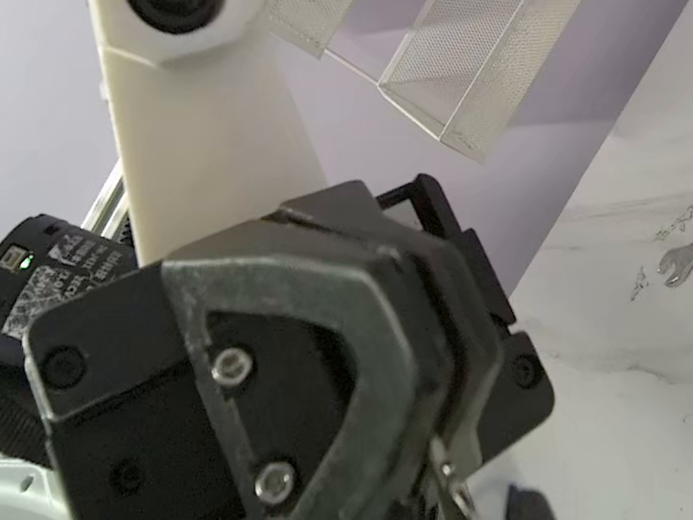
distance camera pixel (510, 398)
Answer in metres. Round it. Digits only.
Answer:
0.16
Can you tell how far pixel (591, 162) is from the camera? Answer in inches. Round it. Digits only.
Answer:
26
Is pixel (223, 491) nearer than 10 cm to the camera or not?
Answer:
no
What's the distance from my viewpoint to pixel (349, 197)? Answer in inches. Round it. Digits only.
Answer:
5
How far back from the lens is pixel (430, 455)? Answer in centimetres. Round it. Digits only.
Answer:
9
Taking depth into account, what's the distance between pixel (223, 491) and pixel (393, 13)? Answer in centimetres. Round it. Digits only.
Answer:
55
